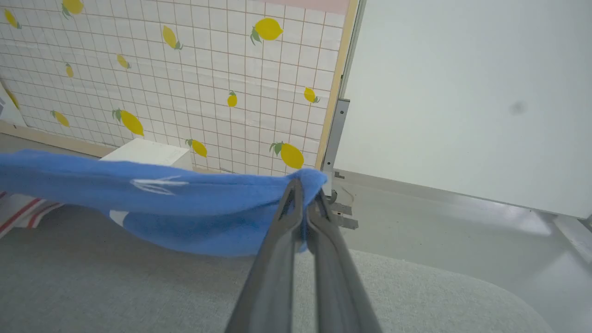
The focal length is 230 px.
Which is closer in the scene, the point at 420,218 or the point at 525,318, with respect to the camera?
the point at 525,318

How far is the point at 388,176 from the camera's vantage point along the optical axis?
0.930 meters

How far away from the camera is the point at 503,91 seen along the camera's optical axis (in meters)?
0.692

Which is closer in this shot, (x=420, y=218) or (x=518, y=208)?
(x=420, y=218)

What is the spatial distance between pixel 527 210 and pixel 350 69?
1069 mm

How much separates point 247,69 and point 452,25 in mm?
592

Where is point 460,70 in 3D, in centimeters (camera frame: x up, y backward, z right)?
(29.2, -68.2, 50.4)

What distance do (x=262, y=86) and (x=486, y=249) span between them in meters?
0.957

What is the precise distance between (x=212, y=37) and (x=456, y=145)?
87.4cm

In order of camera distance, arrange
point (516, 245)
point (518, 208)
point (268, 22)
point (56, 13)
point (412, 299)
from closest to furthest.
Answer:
point (412, 299), point (268, 22), point (56, 13), point (516, 245), point (518, 208)

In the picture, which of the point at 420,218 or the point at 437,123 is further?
the point at 420,218

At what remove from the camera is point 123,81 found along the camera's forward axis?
72.2cm

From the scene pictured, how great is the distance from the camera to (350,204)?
90.7 cm

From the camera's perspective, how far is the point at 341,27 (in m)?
0.549

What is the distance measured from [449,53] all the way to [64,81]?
1272mm

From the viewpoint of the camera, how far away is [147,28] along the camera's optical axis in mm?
619

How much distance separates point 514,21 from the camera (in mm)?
593

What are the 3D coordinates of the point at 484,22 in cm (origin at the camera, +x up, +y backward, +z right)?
(40.2, -60.7, 52.6)

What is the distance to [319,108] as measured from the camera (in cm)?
66.6

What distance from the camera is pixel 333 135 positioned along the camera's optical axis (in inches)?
31.74

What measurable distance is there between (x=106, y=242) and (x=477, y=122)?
998 mm

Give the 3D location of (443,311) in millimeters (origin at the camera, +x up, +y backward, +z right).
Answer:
(-159, -244, 162)

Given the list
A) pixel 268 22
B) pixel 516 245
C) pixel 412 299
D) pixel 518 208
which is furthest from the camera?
pixel 518 208
